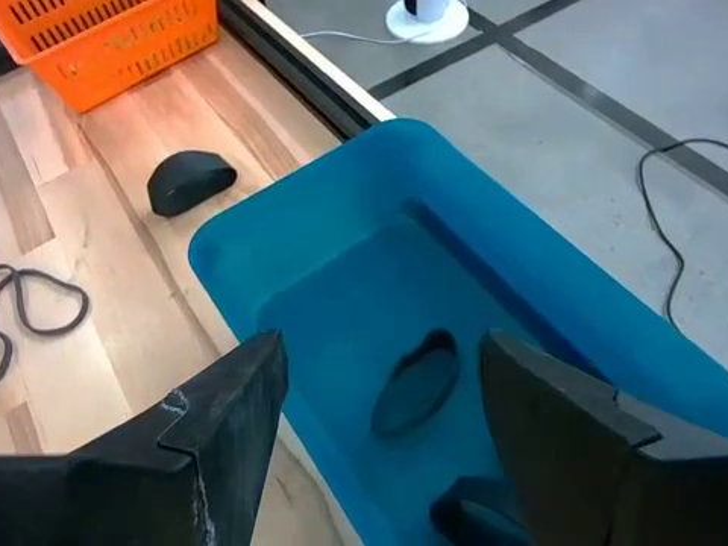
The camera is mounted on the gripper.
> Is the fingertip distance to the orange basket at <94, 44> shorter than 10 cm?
No.
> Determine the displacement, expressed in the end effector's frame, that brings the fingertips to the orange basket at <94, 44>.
18.1 cm left, 8.1 cm up, 27.0 cm forward.
